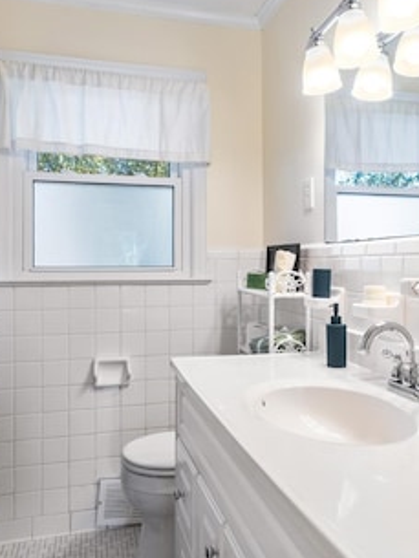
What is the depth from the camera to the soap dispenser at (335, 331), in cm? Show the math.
Edge pixels: (336, 303), (336, 368)
Real size across the line of sight ≈ 19.5 cm
Size in the image = 368 - 303 = 65 px
Focal length ≈ 480 px
Depth = focal length × real size / size in the image = 480 × 19.5 / 65 = 144.0 cm
